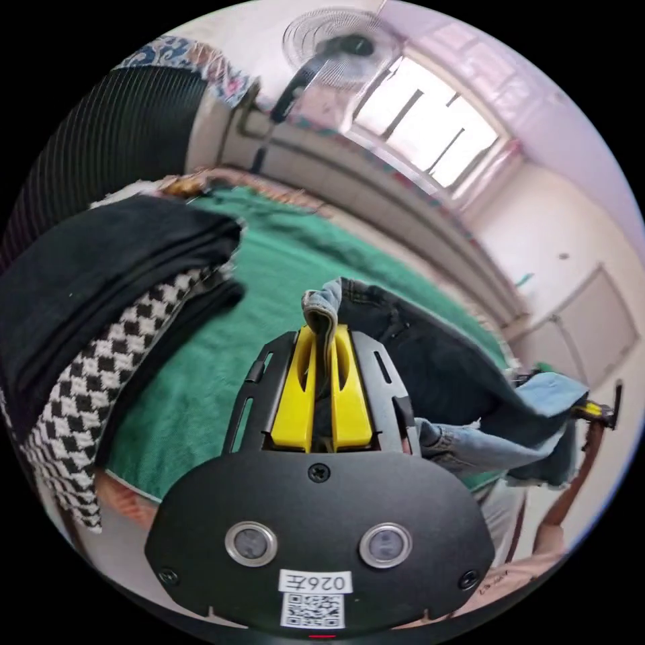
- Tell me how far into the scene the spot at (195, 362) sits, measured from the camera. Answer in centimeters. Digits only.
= 35.0
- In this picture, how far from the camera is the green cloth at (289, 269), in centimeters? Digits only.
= 65.4
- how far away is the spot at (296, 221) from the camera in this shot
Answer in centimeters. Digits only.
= 84.9
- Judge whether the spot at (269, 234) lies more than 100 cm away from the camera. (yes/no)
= no
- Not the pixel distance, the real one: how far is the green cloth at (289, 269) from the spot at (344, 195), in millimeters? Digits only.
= 1649
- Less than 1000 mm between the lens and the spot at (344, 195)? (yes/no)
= no
